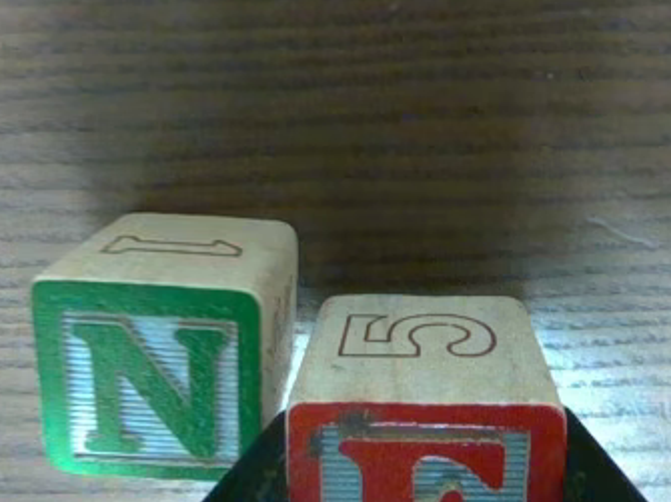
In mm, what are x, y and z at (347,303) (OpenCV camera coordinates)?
(2, 7, 92)

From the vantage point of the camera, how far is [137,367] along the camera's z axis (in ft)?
0.293

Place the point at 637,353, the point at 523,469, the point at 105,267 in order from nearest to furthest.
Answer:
the point at 523,469 < the point at 105,267 < the point at 637,353

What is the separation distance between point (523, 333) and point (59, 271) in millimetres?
61

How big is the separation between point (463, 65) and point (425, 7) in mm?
11

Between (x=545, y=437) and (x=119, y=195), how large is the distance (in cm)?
8.0

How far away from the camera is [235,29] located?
4.03 inches

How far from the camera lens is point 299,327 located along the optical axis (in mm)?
117

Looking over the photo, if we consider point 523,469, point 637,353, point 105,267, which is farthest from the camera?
point 637,353

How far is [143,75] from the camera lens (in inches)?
4.19

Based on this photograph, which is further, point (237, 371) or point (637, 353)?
point (637, 353)

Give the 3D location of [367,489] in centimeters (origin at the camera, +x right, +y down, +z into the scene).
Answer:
(0.4, 2.5, 7.0)

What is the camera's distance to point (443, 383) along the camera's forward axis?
0.235ft

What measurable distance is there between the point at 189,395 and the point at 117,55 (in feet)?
0.180

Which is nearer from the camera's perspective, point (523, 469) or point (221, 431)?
point (523, 469)

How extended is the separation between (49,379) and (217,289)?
2.6 cm

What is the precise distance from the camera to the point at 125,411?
9.2cm

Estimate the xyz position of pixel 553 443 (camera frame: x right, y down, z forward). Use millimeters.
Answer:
(23, 20, 68)

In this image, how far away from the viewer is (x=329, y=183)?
0.357 ft

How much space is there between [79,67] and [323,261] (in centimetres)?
5.0

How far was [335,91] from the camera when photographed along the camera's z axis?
104mm

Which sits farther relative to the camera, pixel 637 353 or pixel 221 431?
pixel 637 353

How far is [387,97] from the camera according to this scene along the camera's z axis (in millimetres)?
103
